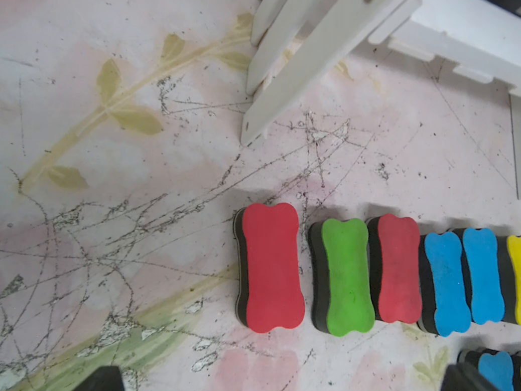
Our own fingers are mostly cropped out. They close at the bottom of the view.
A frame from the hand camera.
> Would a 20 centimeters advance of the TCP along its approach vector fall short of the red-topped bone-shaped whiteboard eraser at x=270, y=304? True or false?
false
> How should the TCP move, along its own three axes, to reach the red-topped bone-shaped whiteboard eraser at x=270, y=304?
0.7 centimeters left / 5.8 centimeters down / 8.9 centimeters forward
